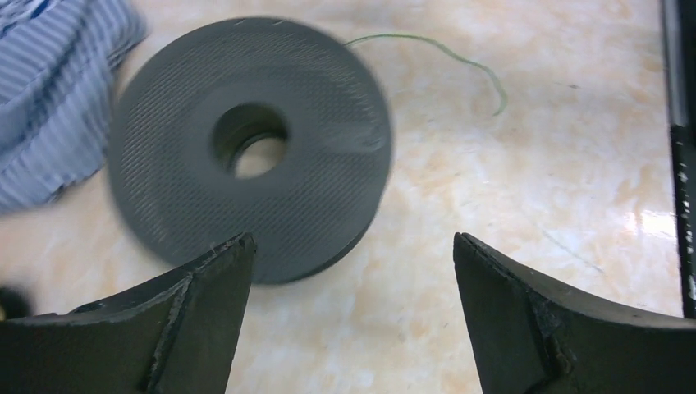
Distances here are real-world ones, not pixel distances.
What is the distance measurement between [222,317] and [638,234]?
0.336 meters

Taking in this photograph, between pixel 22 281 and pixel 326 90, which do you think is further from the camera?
pixel 22 281

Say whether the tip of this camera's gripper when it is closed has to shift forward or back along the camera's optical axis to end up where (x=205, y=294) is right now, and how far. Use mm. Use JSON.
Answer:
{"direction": "back", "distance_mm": 49}

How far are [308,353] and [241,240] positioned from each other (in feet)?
0.565

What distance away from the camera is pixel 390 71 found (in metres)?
0.333

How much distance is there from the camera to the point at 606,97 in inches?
12.88

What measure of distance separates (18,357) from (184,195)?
198mm

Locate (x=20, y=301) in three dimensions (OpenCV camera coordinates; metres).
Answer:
(-0.254, 0.080, 0.267)

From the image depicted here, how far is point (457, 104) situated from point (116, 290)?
33.1 cm

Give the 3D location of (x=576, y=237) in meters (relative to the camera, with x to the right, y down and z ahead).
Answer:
(0.187, 0.034, 0.294)

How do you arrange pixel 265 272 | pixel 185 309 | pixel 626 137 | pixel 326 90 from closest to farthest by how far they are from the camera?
1. pixel 185 309
2. pixel 265 272
3. pixel 326 90
4. pixel 626 137

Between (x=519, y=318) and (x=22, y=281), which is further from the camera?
(x=22, y=281)

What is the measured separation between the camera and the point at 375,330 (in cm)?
27.6

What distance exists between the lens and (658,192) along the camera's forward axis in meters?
0.304

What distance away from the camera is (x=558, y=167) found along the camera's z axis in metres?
0.310

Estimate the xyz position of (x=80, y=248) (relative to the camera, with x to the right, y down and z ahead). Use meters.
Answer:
(-0.227, 0.043, 0.292)

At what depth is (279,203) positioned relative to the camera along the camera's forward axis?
0.765 feet

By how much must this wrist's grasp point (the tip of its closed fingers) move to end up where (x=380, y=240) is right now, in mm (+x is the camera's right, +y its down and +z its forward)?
(22, 16, 145)

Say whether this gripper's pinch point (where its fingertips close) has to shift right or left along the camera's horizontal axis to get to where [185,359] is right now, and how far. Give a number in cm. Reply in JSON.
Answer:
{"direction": "left", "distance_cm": 4.3}

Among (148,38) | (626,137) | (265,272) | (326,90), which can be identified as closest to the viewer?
(265,272)

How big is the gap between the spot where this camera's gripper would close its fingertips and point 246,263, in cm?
4.4

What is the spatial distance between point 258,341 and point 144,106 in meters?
0.193

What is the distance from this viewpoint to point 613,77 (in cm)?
33.2

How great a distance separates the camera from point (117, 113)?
248 millimetres

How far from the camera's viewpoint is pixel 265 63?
25.8 centimetres

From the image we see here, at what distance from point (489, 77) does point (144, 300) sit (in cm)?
33.6
